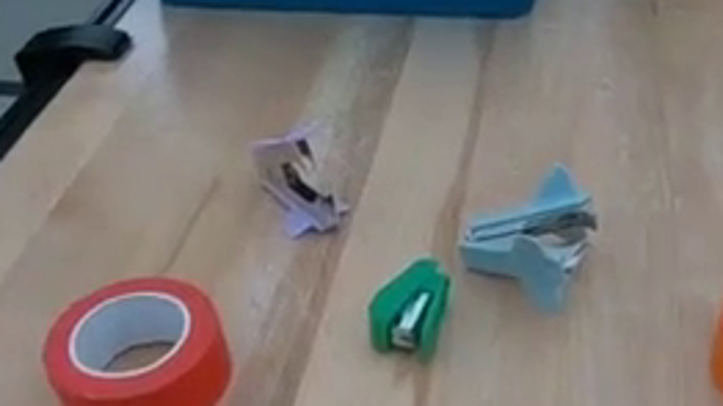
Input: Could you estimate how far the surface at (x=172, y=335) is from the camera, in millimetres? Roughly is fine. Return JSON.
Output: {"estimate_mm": 341}
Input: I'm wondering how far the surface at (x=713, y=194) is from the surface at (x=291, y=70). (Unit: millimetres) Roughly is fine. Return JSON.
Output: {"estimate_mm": 242}
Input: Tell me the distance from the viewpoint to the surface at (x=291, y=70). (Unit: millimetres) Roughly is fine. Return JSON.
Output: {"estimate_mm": 517}
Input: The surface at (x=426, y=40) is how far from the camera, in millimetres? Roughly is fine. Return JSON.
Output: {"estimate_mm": 531}
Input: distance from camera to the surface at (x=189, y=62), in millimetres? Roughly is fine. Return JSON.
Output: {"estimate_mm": 535}
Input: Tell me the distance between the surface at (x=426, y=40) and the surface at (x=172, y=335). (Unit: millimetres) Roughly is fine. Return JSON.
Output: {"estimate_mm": 261}
